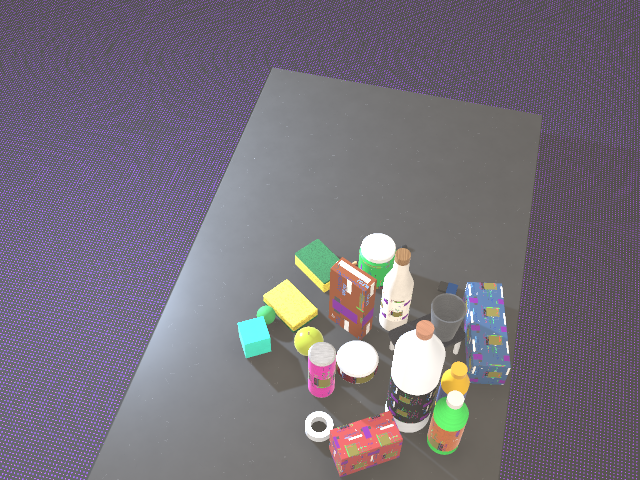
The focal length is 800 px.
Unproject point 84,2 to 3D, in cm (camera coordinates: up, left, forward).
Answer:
(101.5, 100.6, 341.2)

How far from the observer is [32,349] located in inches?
92.97

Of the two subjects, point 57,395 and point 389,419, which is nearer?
point 389,419

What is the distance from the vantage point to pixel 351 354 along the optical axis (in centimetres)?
160.8

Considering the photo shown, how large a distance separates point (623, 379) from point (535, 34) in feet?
5.245

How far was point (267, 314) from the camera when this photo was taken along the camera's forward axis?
1.663m

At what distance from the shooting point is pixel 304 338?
1.609 m

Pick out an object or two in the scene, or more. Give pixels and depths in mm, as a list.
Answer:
- can (357, 362): 1597 mm
- sponge (290, 305): 1690 mm

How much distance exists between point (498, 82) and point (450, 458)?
1962 mm

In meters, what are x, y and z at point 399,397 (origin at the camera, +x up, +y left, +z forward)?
(-0.286, -0.144, 1.450)

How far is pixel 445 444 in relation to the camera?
1480 mm

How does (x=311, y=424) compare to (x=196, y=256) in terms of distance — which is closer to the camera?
(x=311, y=424)

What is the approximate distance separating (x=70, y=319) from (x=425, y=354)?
1432 millimetres

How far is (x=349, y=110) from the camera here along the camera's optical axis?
2.103 metres

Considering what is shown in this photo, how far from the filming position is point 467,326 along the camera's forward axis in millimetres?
1647

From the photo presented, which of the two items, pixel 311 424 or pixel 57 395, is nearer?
pixel 311 424

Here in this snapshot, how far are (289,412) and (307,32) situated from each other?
6.912 ft

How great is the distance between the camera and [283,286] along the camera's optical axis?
67.73 inches
